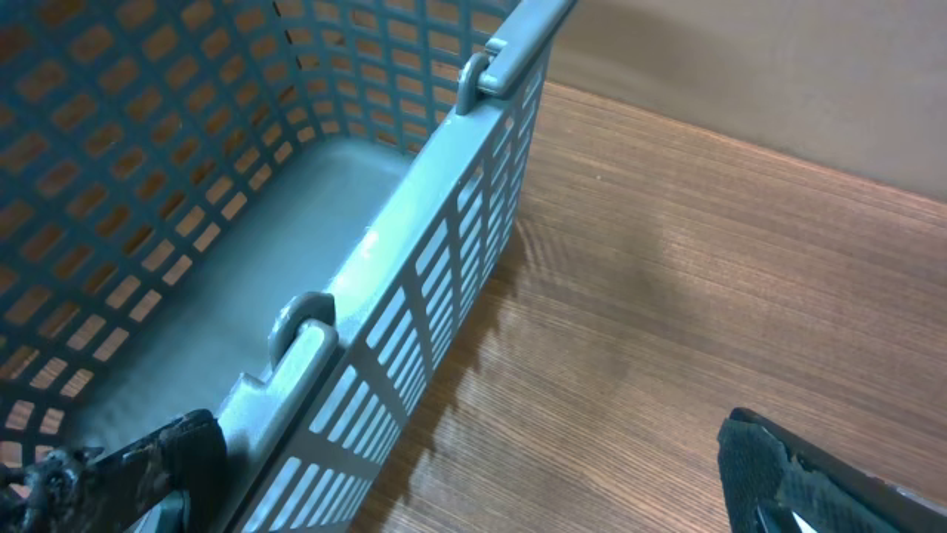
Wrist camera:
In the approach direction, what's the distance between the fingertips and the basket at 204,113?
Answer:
About 12.3 in, forward only.
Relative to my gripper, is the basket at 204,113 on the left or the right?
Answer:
The answer is left.
